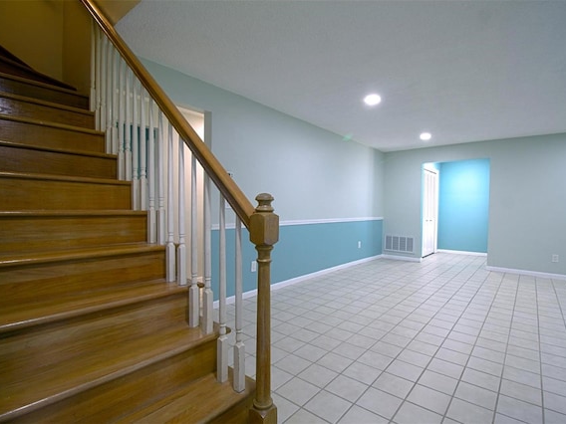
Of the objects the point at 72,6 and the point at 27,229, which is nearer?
the point at 27,229

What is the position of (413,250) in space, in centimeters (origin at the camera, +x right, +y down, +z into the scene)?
(273, 80, 598)

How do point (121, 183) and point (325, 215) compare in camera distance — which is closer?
point (121, 183)

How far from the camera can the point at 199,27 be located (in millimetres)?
2152

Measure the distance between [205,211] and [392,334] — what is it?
2109 mm

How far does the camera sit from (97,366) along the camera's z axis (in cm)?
111

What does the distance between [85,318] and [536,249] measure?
6.20 metres

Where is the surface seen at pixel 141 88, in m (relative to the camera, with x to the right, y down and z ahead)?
(-0.87, -0.77, 1.84)

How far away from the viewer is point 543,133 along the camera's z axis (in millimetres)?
4618

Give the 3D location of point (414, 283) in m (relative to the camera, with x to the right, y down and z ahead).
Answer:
(1.97, 1.07, 4.28)

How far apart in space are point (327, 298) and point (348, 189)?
7.78ft

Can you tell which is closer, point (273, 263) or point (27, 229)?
point (27, 229)

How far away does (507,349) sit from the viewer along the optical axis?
2.29 meters

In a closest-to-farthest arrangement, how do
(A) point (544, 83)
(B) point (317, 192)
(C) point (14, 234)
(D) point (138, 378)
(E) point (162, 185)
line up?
(D) point (138, 378)
(C) point (14, 234)
(E) point (162, 185)
(A) point (544, 83)
(B) point (317, 192)

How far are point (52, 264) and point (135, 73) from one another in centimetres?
114

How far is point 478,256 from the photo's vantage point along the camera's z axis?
6540mm

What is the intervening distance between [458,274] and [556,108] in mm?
2764

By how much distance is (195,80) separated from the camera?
2993mm

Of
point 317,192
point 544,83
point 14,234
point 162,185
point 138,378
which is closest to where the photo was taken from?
point 138,378

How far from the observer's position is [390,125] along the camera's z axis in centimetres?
440

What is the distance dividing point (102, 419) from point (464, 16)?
289 centimetres

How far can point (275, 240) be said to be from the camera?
116 centimetres

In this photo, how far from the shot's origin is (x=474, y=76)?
8.90ft
